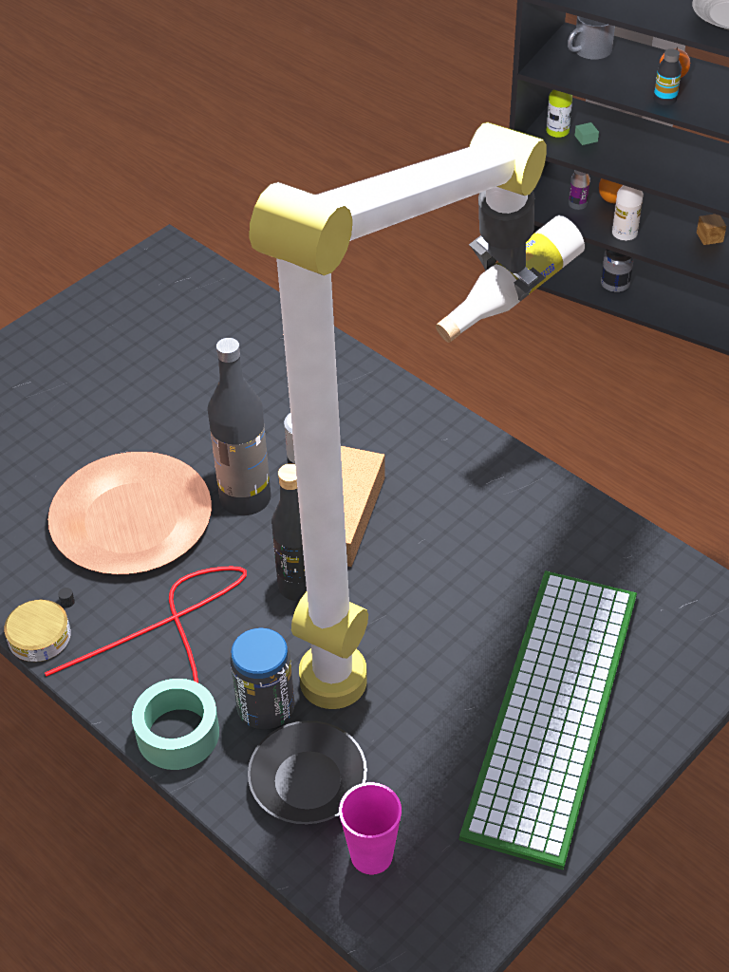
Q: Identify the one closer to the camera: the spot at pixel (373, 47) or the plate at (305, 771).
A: the plate at (305, 771)
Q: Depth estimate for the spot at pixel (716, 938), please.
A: about 8.1 feet
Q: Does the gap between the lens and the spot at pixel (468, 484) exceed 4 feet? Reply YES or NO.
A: YES
